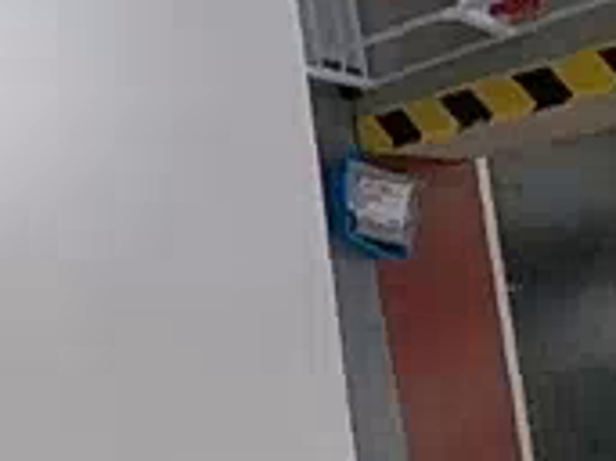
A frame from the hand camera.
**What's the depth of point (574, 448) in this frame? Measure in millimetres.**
3399 millimetres.

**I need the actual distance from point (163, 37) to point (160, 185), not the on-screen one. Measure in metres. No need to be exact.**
0.08 metres.

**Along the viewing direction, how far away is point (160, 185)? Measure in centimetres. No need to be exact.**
37 centimetres.

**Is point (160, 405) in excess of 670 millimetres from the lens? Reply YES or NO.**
NO.

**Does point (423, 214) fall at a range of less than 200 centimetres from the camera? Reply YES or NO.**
NO.

